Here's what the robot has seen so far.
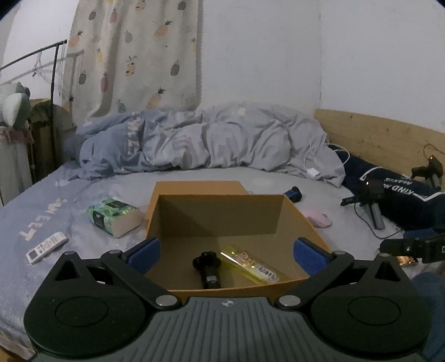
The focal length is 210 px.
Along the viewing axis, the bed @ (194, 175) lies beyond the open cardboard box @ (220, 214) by 45 centimetres.
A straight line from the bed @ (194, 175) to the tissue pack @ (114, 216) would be 47 centimetres long.
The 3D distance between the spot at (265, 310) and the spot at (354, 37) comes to 141 centimetres.
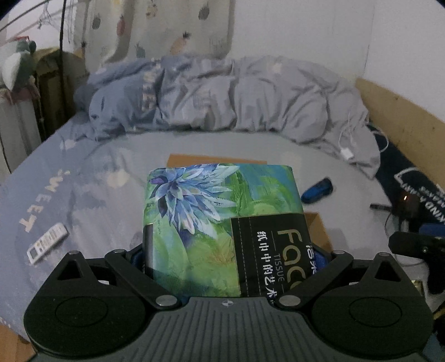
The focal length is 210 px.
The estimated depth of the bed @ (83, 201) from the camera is 40 centimetres.
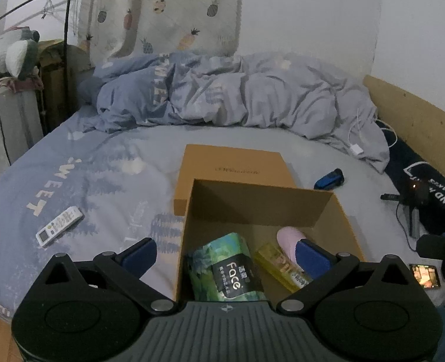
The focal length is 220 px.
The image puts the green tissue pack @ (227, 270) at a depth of 25 centimetres.
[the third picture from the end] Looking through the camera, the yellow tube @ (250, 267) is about 32 centimetres away.
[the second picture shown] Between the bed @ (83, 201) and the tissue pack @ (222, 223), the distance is 45 centimetres.
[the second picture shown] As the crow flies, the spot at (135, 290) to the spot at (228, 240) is 5 centimetres.
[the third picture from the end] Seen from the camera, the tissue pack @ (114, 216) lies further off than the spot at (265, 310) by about 36 centimetres.
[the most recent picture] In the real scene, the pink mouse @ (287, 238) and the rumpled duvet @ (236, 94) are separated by 61 centimetres, point to point.
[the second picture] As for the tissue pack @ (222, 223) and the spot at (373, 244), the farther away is the spot at (373, 244).
